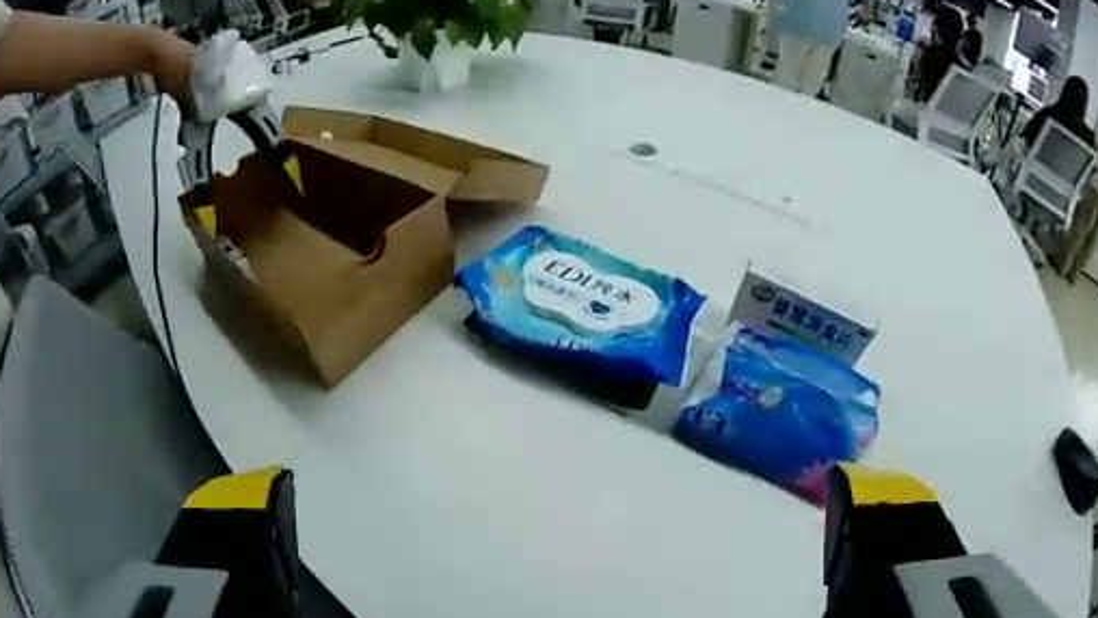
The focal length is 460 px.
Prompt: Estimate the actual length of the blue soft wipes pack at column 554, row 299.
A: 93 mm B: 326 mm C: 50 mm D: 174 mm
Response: D

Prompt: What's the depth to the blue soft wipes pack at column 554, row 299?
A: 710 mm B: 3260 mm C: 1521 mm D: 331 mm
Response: D

